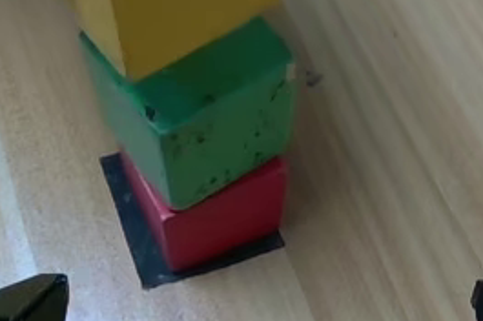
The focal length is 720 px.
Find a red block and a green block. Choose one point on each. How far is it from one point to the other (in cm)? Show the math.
Red block: at (243, 212), depth ≈ 22.0 cm
Green block: at (206, 121), depth ≈ 17.2 cm
Difference across the image ≈ 2.1 cm
Depth difference = 22.0 − 17.2 = 4.8 cm
Total distance = √(difference across the image² + depth difference²) = √(2.1² + 4.8²) = 5.2 cm
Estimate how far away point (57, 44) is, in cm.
28.1
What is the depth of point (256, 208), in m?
0.221
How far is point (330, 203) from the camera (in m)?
0.247
